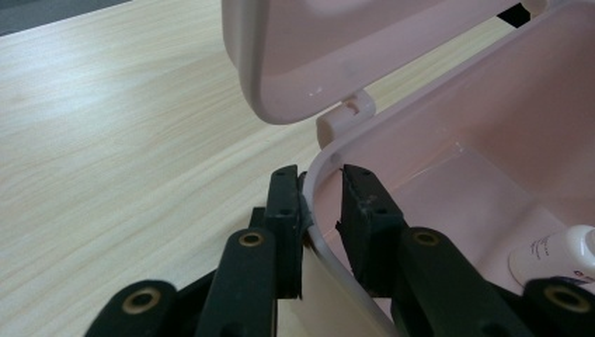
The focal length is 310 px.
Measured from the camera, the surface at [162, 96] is 25.4 centimetres away.
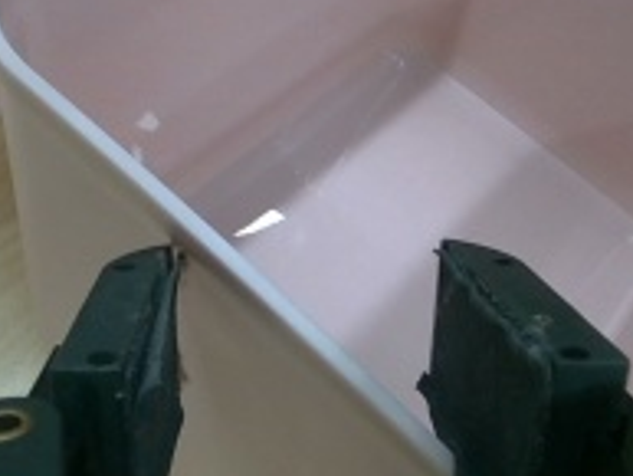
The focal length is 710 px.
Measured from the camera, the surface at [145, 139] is 20.0 centimetres away.
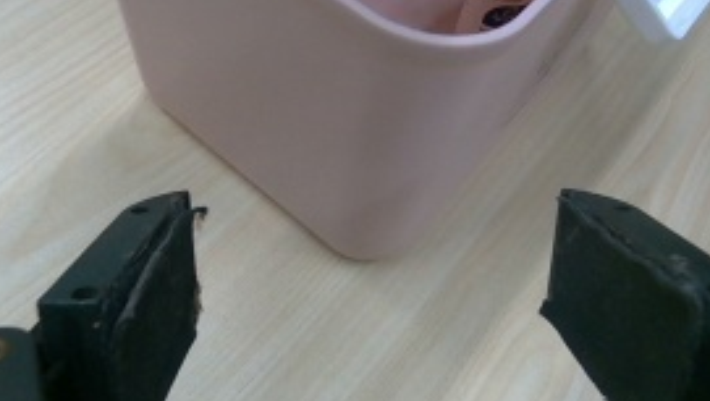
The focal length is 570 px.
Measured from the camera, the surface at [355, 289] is 23.0 centimetres away.
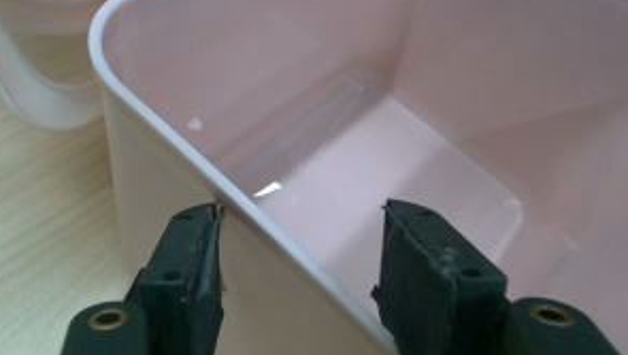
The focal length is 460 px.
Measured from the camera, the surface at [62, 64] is 25.4 centimetres away.
